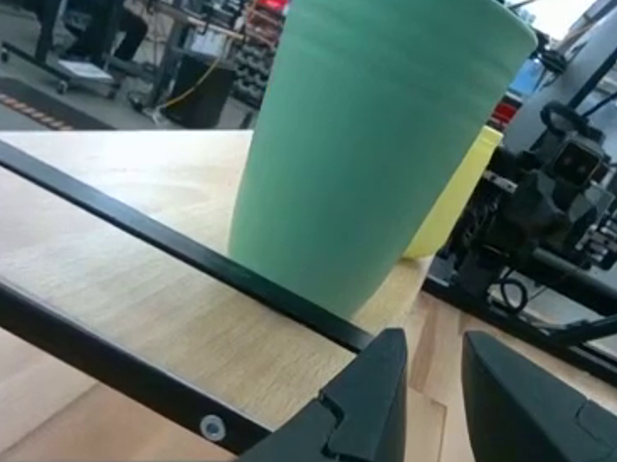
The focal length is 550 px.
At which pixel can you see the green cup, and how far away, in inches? 367,118, 7 inches
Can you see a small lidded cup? nope
